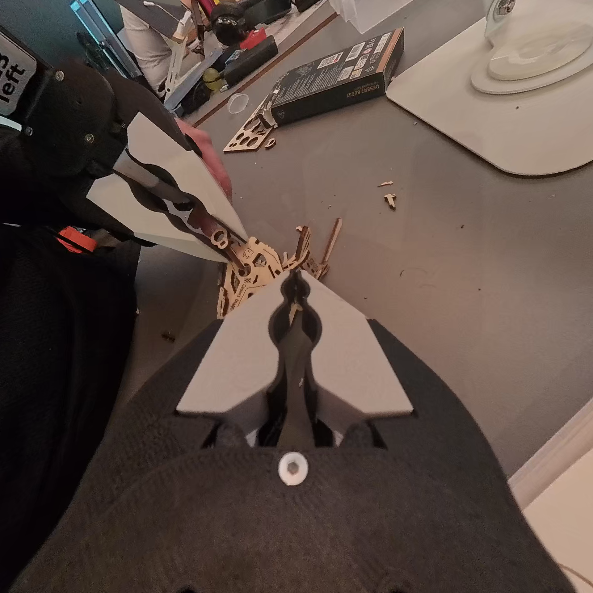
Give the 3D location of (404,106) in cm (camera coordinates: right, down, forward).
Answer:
(11.0, -19.4, 25.4)

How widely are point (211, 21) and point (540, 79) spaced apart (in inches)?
30.81

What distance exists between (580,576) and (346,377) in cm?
9.6

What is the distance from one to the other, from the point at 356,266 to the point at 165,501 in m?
0.175

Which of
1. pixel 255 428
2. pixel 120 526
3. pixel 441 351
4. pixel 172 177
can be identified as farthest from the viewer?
pixel 172 177

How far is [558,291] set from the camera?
129mm

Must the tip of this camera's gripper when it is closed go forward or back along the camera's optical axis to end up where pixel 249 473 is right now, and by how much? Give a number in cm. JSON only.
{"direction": "back", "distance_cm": 10.4}

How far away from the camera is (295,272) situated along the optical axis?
0.425 ft

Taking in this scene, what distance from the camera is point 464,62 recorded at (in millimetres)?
243

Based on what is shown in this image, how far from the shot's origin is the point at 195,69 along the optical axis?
63.9 cm

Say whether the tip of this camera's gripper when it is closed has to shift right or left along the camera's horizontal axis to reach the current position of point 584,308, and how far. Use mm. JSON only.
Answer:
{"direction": "right", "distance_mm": 140}

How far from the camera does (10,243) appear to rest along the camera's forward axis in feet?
0.723

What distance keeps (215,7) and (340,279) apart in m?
0.834

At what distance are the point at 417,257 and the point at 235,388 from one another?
0.155 m

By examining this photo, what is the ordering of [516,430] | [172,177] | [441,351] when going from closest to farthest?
[516,430] → [441,351] → [172,177]

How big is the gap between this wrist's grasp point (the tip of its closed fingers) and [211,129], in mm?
516

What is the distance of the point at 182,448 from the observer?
0.056 meters

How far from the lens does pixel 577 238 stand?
13.6 centimetres

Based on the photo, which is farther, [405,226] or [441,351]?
[405,226]

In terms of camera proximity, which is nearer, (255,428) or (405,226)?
(255,428)

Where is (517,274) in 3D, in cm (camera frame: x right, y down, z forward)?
(12.5, -1.2, 14.1)

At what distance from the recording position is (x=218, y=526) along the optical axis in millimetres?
42

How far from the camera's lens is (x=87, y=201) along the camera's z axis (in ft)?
0.540

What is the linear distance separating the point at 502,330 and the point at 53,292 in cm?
34.0

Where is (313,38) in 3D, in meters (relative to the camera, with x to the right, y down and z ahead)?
(0.034, -0.502, 0.484)

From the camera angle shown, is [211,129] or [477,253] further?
[211,129]

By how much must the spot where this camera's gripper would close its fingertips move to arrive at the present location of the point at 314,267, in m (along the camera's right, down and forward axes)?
(0.013, -0.007, 0.037)
